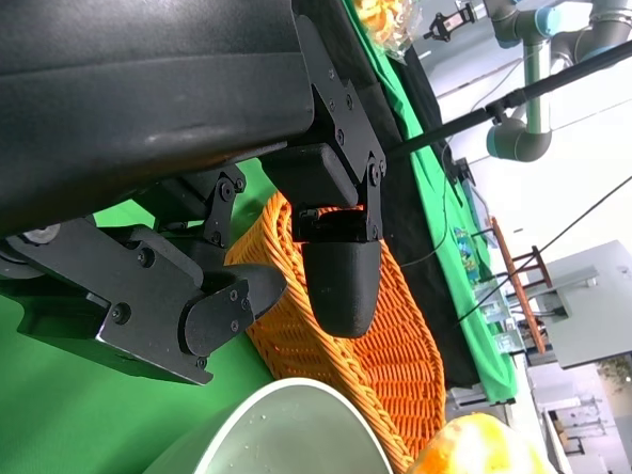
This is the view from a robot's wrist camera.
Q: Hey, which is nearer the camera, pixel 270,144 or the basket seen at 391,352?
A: Pixel 270,144
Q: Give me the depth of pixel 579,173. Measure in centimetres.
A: 175.8 centimeters
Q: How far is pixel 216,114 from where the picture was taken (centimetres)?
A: 6.8 centimeters
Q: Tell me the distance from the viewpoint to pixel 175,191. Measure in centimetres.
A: 11.9 centimeters
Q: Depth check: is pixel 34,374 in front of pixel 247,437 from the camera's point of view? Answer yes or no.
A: Yes
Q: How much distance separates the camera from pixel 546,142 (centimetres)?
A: 128.4 centimeters
